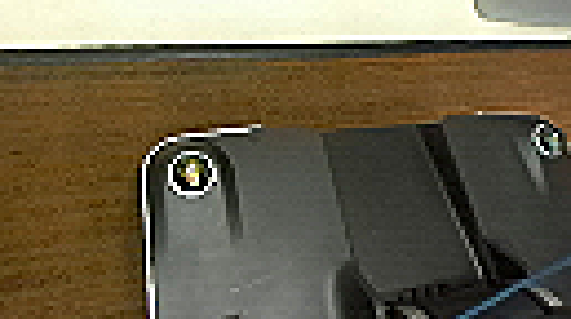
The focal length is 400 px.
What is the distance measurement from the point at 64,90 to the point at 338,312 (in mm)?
496

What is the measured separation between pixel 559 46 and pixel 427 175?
31.62 inches

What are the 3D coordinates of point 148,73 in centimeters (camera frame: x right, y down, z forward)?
(-24.3, -15.3, 72.3)

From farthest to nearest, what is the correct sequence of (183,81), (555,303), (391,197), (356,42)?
(356,42)
(183,81)
(391,197)
(555,303)

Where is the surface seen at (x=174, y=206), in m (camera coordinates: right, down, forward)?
(-0.123, 0.052, 0.453)

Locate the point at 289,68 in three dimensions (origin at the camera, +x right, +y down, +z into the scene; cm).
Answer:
(0.9, -17.1, 75.5)

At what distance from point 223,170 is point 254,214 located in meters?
0.064

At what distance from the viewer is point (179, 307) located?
419mm

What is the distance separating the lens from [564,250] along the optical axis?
1.803 feet

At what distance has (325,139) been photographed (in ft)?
1.897

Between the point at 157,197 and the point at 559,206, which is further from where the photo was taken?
the point at 559,206

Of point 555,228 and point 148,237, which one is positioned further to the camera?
point 555,228

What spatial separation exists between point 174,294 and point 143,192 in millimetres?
115

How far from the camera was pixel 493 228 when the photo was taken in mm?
530

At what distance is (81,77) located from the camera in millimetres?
683

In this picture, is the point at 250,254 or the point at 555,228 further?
the point at 555,228

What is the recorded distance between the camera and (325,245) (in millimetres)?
469

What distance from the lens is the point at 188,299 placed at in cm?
42.3

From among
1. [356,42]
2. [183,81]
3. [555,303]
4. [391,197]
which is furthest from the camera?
[356,42]

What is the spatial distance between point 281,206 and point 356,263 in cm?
12.0

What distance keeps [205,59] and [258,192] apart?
44.3 cm

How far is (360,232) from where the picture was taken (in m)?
0.517

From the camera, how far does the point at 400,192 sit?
1.837 ft
